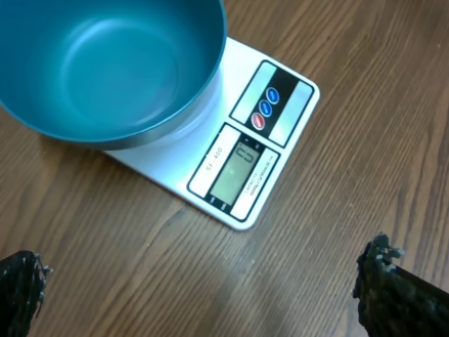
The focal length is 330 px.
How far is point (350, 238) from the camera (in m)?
0.276
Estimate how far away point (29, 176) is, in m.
0.299
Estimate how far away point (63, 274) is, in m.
0.272
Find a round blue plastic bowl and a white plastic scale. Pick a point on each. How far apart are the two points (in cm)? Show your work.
Round blue plastic bowl: pixel (104, 38), depth ≈ 29.1 cm
White plastic scale: pixel (216, 162), depth ≈ 27.7 cm
Difference in the image plane ≈ 14.6 cm
Depth difference = 29.1 - 27.7 = 1.4 cm
Straight-line distance = √(difference in the image plane² + depth difference²) = √(14.6² + 1.4²) = 14.7 cm
